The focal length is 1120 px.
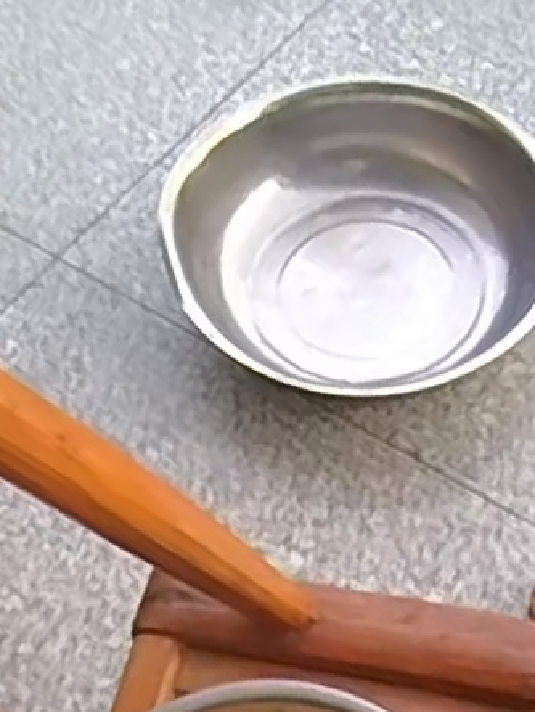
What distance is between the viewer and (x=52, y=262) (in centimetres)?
120.0

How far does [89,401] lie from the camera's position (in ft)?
3.56

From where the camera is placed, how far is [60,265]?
1197mm

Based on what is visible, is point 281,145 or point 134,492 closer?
point 134,492

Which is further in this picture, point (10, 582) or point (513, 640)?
point (10, 582)

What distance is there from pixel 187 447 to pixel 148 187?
13.31 inches

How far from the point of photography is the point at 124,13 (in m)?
1.42

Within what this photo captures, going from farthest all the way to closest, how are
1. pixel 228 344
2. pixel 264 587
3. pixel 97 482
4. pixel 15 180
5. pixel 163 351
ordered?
pixel 15 180 → pixel 163 351 → pixel 228 344 → pixel 264 587 → pixel 97 482

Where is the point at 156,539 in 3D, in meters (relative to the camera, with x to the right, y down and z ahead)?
(-0.051, 0.085, 0.527)

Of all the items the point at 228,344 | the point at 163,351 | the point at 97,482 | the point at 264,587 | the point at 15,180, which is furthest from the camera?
the point at 15,180

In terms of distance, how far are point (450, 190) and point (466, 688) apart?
26.27 inches

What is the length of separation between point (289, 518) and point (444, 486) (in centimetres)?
14.1

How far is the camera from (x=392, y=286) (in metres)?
1.13

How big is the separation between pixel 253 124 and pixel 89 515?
0.69 metres

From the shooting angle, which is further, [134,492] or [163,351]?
[163,351]

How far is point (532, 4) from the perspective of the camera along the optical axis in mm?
1360

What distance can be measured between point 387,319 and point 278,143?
212mm

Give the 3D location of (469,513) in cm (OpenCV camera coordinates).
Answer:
(17.9, 13.9, 98.0)

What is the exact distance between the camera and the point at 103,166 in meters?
1.28

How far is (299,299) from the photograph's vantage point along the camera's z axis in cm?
112.6

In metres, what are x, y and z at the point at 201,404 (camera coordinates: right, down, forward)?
(-0.062, 0.046, 1.081)

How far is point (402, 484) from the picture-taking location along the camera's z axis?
3.290ft

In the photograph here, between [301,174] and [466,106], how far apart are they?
0.601 ft
